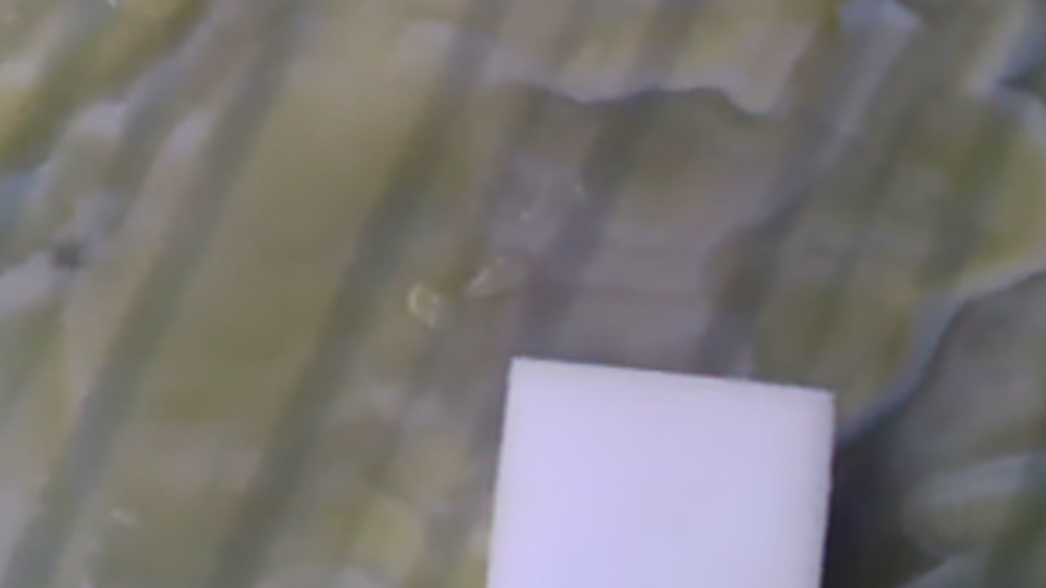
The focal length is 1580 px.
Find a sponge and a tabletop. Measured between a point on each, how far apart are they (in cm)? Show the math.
Sponge: at (659, 544), depth ~ 32.5 cm
Tabletop: at (40, 243), depth ~ 35.1 cm
Difference across the image ~ 15.0 cm
Depth difference = 35.1 - 32.5 = 2.6 cm
Straight-line distance = sqrt(difference across the image**2 + depth difference**2) = sqrt(15.0**2 + 2.6**2) = 15.2 cm
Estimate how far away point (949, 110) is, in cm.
36.7
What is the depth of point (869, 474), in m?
0.359
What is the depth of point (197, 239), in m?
0.353
